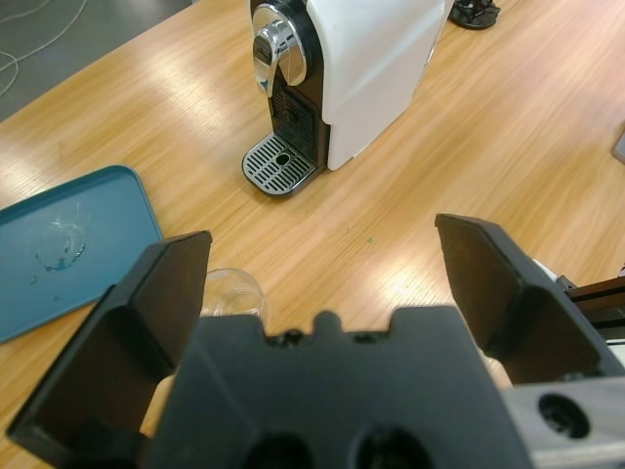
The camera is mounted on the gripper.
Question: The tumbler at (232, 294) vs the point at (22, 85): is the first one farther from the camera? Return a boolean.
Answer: false

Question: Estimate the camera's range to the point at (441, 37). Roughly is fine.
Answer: 511 mm

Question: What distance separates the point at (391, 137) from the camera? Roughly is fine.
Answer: 438 mm

